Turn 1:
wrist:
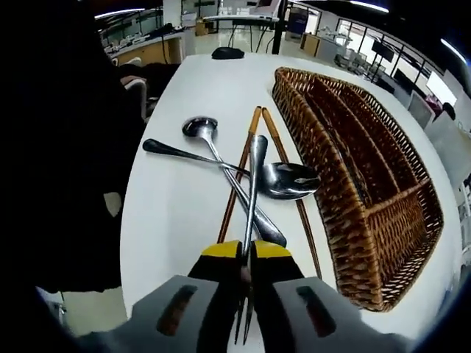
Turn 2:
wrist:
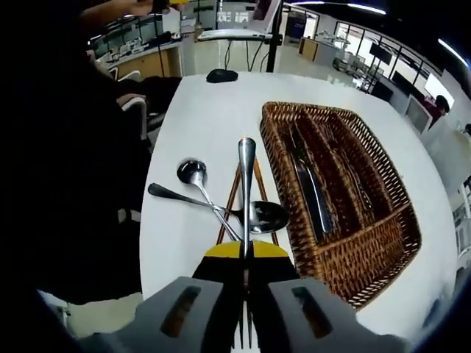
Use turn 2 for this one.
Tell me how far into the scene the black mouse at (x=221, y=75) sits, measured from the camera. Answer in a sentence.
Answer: Relative to the camera, the black mouse at (x=221, y=75) sits at a depth of 41.6 cm.
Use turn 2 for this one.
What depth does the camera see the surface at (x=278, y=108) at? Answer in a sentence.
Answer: The camera's distance to the surface at (x=278, y=108) comes out to 28.2 cm.
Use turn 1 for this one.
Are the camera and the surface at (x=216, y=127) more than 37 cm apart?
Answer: No.
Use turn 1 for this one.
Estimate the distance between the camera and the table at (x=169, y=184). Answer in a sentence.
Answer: The camera's distance to the table at (x=169, y=184) comes out to 14.9 cm.
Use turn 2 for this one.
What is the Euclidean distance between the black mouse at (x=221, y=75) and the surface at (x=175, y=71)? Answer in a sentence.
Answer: A straight line from the black mouse at (x=221, y=75) to the surface at (x=175, y=71) would be 178.3 cm long.
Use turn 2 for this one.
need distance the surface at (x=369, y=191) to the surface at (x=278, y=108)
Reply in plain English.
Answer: Straight-line distance, the surface at (x=369, y=191) to the surface at (x=278, y=108): 23.4 cm.
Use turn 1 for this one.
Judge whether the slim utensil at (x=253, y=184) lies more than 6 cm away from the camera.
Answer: Yes.
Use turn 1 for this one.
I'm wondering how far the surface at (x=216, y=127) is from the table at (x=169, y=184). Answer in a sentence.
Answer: The surface at (x=216, y=127) lies at a distance from the table at (x=169, y=184) of about 8.9 cm.
